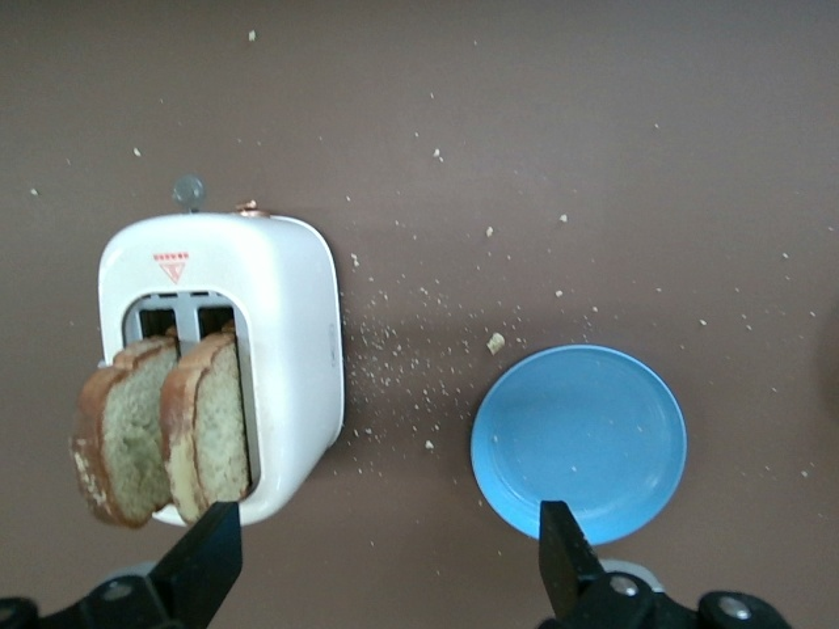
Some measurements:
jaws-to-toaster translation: 0.140m left; 0.079m up; 0.171m forward
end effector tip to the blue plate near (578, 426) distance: 0.362m
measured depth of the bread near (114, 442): 0.287m
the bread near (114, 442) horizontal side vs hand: left
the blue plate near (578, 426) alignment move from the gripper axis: 0.158m right; 0.068m down
